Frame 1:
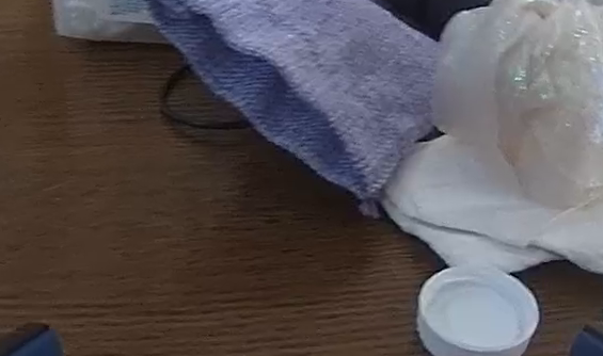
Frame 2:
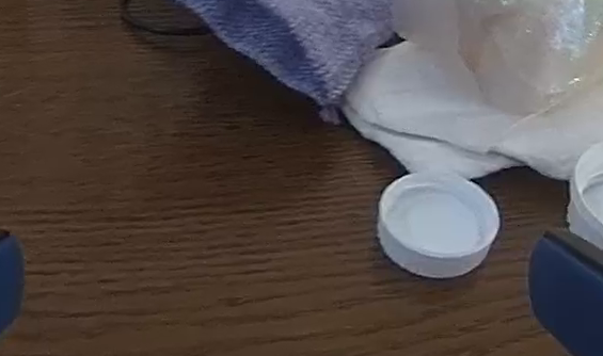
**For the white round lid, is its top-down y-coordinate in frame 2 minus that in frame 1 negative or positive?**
negative

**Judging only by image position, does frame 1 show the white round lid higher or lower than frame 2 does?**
lower

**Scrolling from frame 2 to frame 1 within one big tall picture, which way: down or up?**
up

